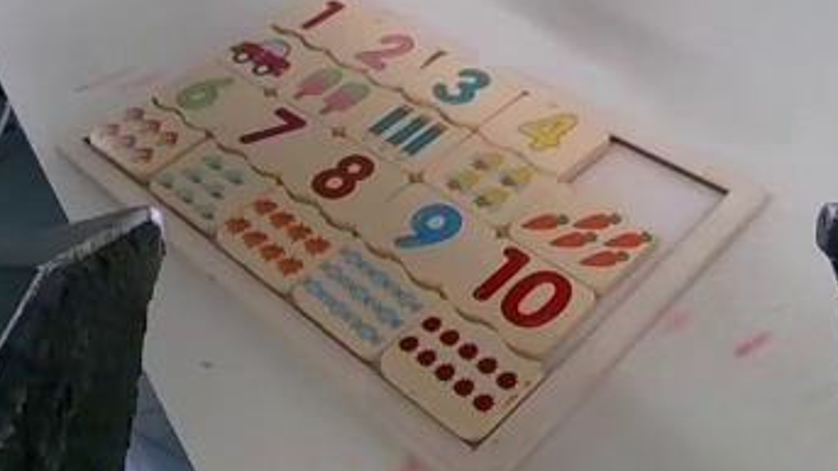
Which item needs a wide doorway for the arm to carry it through, the ice-lolly picture tile at (x=208, y=184) or the puzzle board at (x=436, y=220)?
=> the puzzle board
Claim one: the ice-lolly picture tile at (x=208, y=184) is longer than the puzzle board at (x=436, y=220). Claim two: the ice-lolly picture tile at (x=208, y=184) is shorter than the puzzle board at (x=436, y=220). Which one can be accepted, claim one or claim two?
=> claim two
